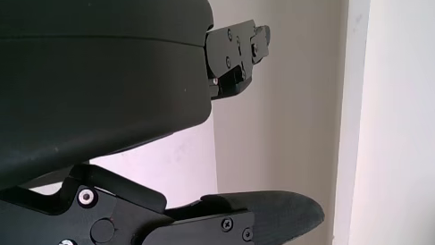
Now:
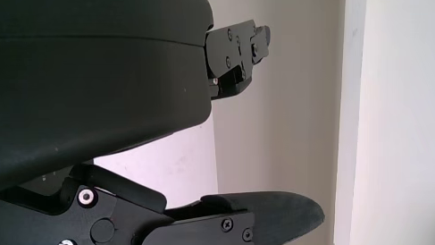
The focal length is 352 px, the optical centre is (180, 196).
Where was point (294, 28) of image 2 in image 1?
[295, 15]
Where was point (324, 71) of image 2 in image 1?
[326, 59]
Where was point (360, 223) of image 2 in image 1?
[359, 216]
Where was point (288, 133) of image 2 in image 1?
[287, 124]
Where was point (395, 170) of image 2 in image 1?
[396, 162]
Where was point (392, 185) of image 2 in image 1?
[393, 177]
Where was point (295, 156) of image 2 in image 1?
[294, 147]
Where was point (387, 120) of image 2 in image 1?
[389, 110]
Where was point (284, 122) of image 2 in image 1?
[284, 112]
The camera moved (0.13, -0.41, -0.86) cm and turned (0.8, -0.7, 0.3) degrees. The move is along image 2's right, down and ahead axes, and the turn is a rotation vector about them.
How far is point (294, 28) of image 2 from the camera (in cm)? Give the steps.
Match in image 1: (295, 15)
Lens distortion: small
Corrected for the turn = (295, 15) rotated by (-0.8, 0.7, -0.3) degrees = (298, 20)
Disparity in y = 20 − 28 = -8 px, too small to triangulate
Depth ≈ 35.5 cm
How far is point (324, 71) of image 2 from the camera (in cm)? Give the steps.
Match in image 1: (326, 59)
Lens distortion: small
Corrected for the turn = (326, 59) rotated by (-0.8, 0.7, -0.3) degrees = (330, 63)
Disparity in y = 63 − 71 = -8 px, too small to triangulate
Depth ≈ 36.1 cm
